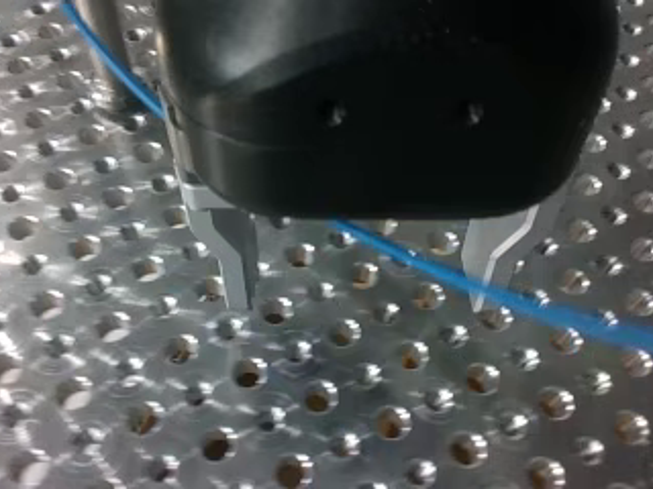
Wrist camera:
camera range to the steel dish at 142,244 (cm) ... No steel dish visible
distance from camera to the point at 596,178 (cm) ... 21.2
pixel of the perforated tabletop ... 188,408
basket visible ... N
